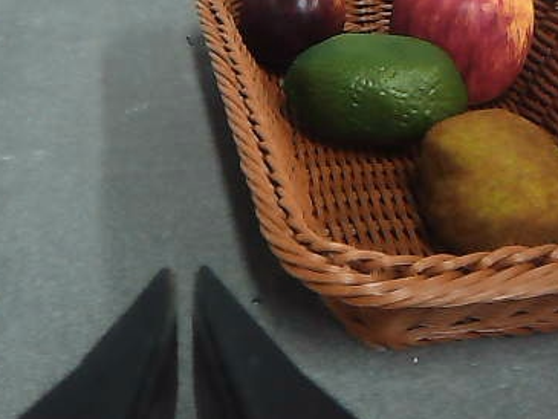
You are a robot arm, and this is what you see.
Question: lateral delta fingertips to the green fruit at (373, 84)
A rough figure will do.
Answer: Right: 8 cm

Question: aim check on the brown wicker basket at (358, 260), tolerance 3.3 cm
Write 1 for yes and 0 for no.
Answer: 0

Question: In the left-right direction, how far is the golden fruit from the fingers? A rough figure will do.
Answer: Right: 11 cm

Question: How much distance separates the camera from the red-yellow apple? A rough figure will do.
Answer: 34 cm

Question: need to line the fingers up with the red-yellow apple, which way, left or right?
Answer: Right

Question: How far is the fingertip position from the dark red fruit at (292, 8)? A rough figure will do.
Answer: 28 cm

